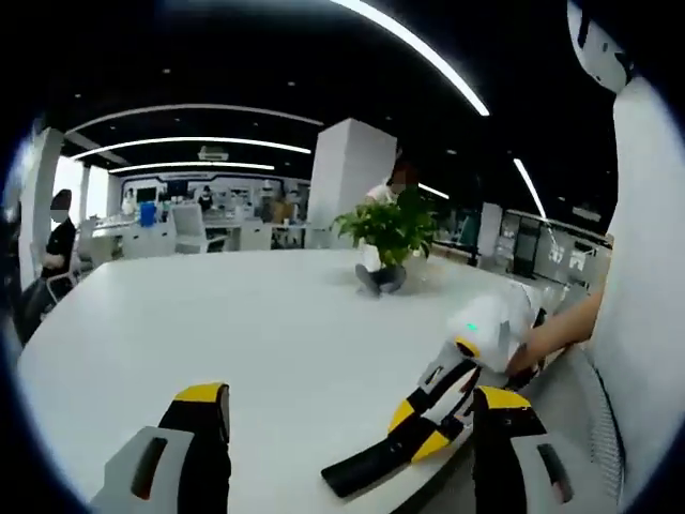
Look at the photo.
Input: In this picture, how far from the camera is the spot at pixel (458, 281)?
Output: About 1045 mm
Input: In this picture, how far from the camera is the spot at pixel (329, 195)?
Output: About 3295 mm
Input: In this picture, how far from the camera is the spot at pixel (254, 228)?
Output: About 2589 mm
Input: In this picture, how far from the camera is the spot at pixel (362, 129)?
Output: About 2933 mm
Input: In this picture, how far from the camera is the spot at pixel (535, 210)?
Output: About 4042 mm
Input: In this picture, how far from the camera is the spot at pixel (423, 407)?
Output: About 219 mm
